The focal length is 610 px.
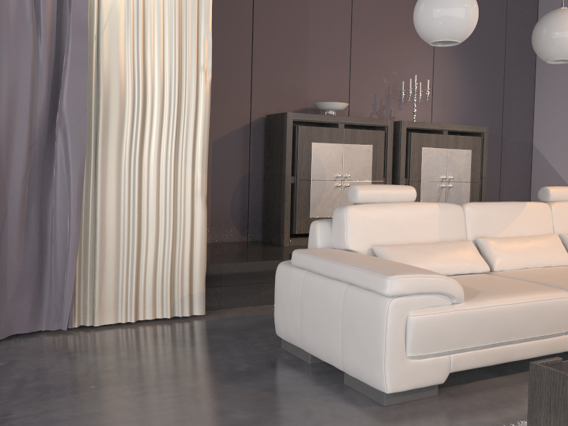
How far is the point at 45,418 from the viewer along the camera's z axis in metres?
2.27

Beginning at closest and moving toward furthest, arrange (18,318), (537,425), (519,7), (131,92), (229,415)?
(537,425)
(229,415)
(18,318)
(131,92)
(519,7)

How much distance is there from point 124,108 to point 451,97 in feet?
12.5

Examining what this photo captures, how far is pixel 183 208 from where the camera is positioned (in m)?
3.69

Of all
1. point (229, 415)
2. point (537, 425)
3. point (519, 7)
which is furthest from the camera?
point (519, 7)

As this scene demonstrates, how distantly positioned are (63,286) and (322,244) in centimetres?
139

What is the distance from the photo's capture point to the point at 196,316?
383cm

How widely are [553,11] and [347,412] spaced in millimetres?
2407

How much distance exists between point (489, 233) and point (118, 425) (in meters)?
2.30

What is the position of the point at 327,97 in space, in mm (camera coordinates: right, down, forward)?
(395, -1041, 5486)

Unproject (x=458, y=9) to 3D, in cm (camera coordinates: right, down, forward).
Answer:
(80, -94, 281)

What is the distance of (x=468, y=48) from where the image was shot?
626 centimetres

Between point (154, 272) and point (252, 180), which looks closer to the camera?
point (154, 272)

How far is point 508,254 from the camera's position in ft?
11.3

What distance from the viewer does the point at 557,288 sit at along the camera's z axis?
9.73ft

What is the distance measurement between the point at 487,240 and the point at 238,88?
2.51 metres

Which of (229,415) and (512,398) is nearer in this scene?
(229,415)

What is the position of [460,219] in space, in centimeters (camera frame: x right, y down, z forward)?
(99, 3, 347)

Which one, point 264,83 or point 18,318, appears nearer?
point 18,318

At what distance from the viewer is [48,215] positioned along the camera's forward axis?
130 inches

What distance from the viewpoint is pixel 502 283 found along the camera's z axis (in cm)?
300

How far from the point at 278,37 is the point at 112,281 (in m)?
2.70

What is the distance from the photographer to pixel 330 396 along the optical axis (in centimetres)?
257
